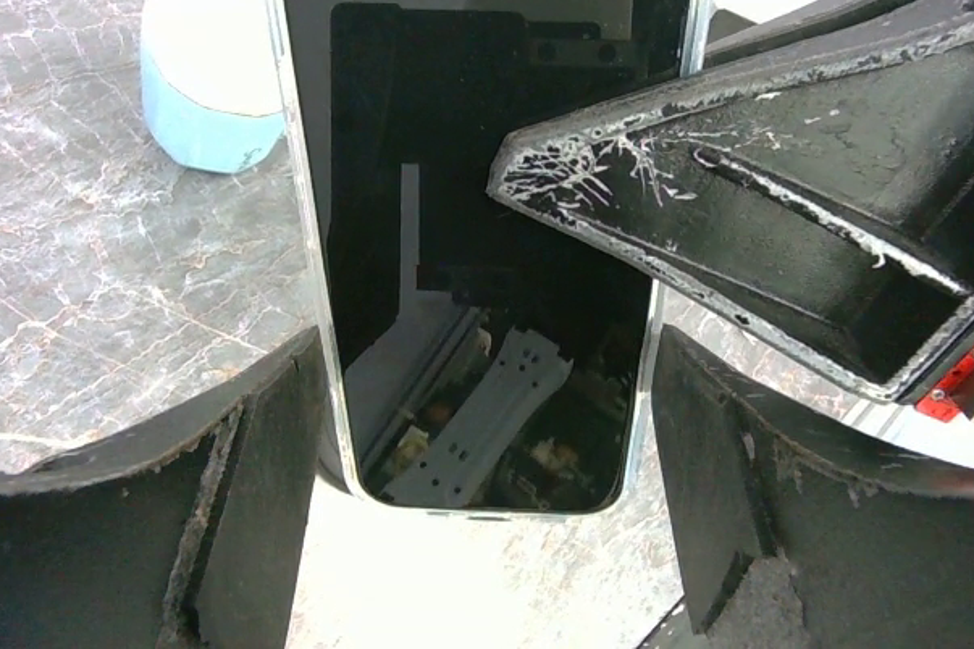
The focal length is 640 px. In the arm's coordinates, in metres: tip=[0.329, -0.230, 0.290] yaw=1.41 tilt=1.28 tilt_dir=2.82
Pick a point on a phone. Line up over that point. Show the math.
Phone: pixel (449, 12)
Where the gripper would land: (493, 342)
Error right in the image ≈ -0.036 m
Error up in the image ≈ 0.041 m
Image right, in the arm's axes = (cos(yaw), sin(yaw)) = (cos(1.41), sin(1.41)) = (0.160, 0.987)
Image up, in the arm's axes = (-sin(yaw), cos(yaw)) = (-0.987, 0.160)
Move = error right × image right + error up × image up = -0.036 × (0.160, 0.987) + 0.041 × (-0.987, 0.160) = (-0.046, -0.029) m
New position = tip + move = (0.329, -0.230) + (-0.046, -0.029) = (0.283, -0.259) m
Length of the move = √((-0.046)² + (-0.029)²) = 0.054 m
Already lined up (within 0.02 m)? 0.054 ≥ 0.02, so no
